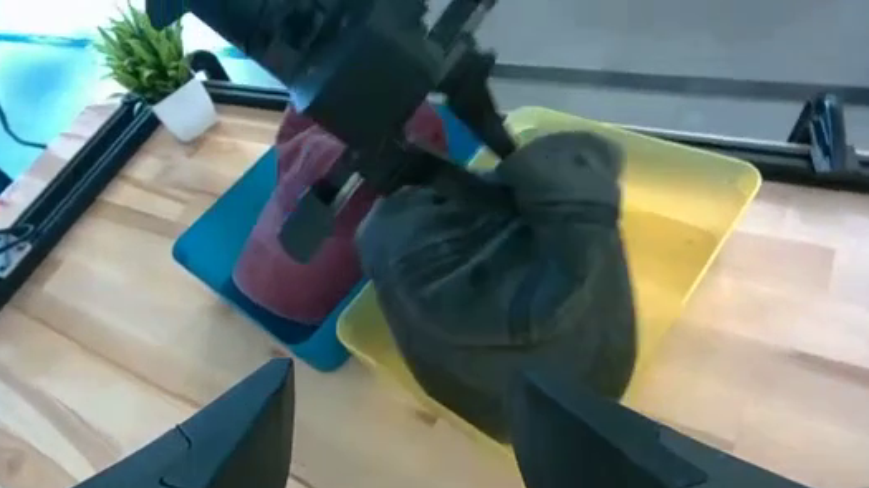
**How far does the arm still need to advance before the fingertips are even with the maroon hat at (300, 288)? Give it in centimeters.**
32.0 centimeters.

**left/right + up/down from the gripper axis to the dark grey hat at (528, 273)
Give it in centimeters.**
7.1 centimeters right, then 2.6 centimeters down.

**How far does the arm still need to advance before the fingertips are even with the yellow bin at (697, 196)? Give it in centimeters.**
30.6 centimeters.

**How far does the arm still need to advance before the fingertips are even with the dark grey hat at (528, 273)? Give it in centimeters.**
15.6 centimeters.

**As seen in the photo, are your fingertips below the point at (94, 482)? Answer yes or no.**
No.

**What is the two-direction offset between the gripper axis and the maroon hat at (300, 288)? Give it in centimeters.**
6.1 centimeters left, then 9.1 centimeters down.

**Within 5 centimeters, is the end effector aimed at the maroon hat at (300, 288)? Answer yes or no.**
No.

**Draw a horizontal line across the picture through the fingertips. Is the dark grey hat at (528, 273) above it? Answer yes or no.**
Yes.

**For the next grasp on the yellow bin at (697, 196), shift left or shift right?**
Right.

